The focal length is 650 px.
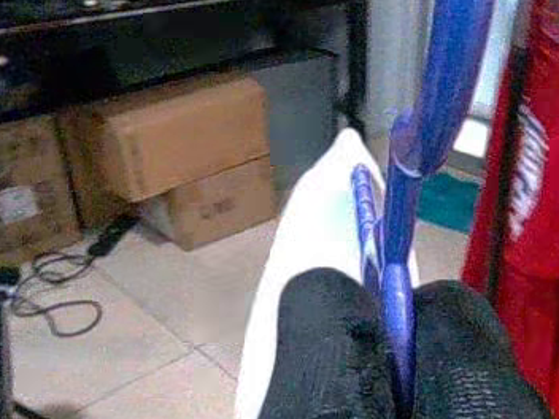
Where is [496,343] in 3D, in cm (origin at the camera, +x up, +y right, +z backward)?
(-1.7, 2.7, -7.6)

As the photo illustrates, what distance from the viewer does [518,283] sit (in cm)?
86.9

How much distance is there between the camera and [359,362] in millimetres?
68

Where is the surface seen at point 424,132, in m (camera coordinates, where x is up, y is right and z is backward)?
(0.008, 0.015, -0.067)

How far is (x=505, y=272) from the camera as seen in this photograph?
36.94 inches

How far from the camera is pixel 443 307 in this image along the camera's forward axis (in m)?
0.082

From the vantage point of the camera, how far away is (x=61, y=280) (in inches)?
66.99

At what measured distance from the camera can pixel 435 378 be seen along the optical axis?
0.224 ft

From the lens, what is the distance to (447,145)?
68 mm

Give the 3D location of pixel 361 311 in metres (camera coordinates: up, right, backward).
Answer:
(-0.013, 0.010, -0.077)

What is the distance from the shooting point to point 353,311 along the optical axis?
0.252 feet

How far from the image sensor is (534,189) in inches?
34.67
